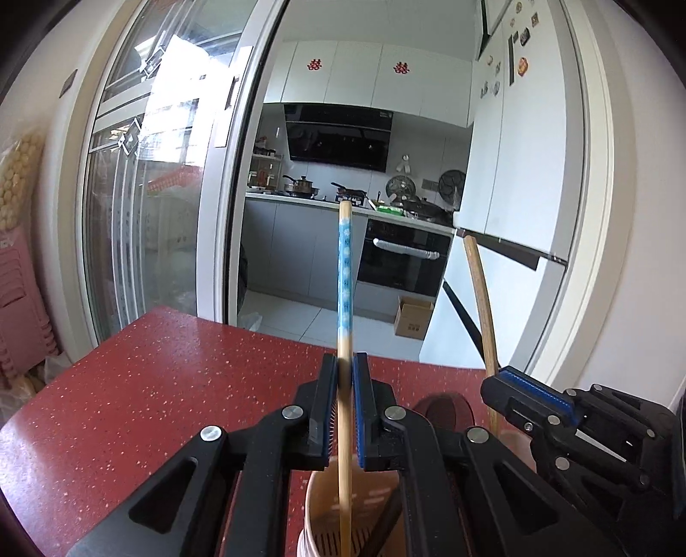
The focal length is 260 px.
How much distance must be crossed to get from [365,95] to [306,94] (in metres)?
0.458

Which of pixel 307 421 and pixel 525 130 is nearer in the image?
pixel 307 421

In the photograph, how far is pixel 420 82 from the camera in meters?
1.443

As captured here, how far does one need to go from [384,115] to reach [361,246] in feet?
3.373

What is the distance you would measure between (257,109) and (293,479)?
1.842ft

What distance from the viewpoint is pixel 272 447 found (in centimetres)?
6.1

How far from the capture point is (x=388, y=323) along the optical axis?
1917 millimetres

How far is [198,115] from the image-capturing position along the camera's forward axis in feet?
1.200

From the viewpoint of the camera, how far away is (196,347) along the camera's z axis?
380 millimetres

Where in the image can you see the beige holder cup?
(320, 506)

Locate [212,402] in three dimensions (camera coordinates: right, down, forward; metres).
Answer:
(-0.168, 0.137, 0.283)

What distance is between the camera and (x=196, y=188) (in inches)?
16.98

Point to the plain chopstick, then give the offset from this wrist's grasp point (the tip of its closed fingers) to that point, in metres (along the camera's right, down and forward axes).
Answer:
(482, 300), offset (0.074, -0.031, -0.001)

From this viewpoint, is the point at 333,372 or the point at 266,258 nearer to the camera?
the point at 333,372

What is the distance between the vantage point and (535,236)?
46.8 cm

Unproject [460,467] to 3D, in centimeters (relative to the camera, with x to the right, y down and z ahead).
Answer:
(3.4, 5.1, 6.0)

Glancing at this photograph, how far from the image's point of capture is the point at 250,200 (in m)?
1.821

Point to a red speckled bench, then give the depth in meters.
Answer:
[163,386], 0.278 meters

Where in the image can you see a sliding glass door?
[172,172]

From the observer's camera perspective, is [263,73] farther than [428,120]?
No

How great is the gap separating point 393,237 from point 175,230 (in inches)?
56.89
